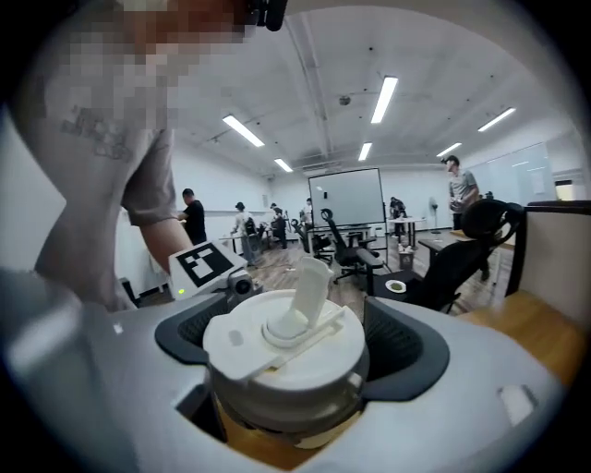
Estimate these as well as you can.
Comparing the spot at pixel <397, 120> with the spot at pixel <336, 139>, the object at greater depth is the spot at pixel <336, 139>.
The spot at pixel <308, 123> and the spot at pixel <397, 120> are 2.70 metres apart.
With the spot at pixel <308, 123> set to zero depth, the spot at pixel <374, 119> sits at -1.09 metres.
